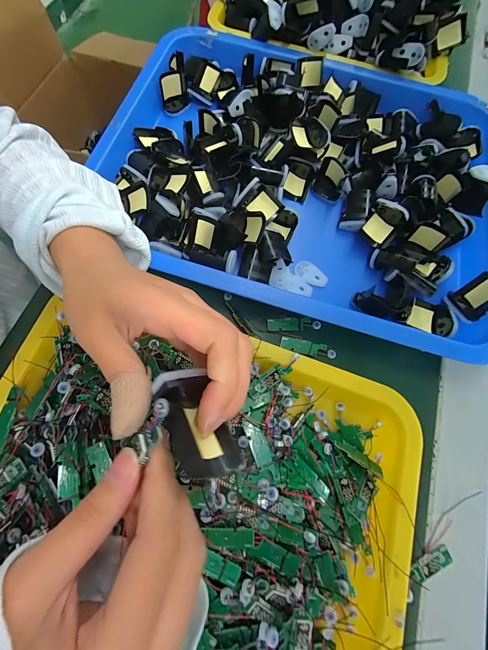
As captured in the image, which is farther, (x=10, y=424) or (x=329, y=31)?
(x=329, y=31)

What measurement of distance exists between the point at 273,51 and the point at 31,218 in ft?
1.20

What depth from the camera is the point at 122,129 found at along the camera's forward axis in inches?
11.42

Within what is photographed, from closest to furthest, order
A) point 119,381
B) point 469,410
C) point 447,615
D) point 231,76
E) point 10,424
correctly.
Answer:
point 119,381 < point 10,424 < point 447,615 < point 469,410 < point 231,76

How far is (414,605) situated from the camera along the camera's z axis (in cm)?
25.3

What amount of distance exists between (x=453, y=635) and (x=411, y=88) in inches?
20.74

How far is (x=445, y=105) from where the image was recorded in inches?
13.53

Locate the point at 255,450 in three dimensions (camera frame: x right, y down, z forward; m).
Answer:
(0.007, 0.087, 0.233)

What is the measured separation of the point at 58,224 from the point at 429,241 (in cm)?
33.7

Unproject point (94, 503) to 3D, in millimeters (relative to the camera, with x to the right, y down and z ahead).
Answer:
(-61, 69, 126)

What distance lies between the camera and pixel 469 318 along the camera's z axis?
297mm

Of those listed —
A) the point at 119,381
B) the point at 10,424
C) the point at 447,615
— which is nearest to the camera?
the point at 119,381

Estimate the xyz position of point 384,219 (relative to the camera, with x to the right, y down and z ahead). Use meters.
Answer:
(0.145, -0.117, 0.306)

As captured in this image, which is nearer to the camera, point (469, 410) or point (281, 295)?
point (281, 295)

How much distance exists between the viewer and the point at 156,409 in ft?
0.42

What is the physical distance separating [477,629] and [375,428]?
14.7 cm

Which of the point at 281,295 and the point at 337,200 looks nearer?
the point at 281,295

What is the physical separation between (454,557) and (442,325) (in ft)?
0.61

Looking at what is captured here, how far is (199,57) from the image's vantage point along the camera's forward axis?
1.112 feet

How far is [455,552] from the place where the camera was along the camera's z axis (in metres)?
0.27

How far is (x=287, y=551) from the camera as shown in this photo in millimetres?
229

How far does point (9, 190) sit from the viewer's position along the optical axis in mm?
197

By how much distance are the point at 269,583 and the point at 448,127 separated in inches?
18.97
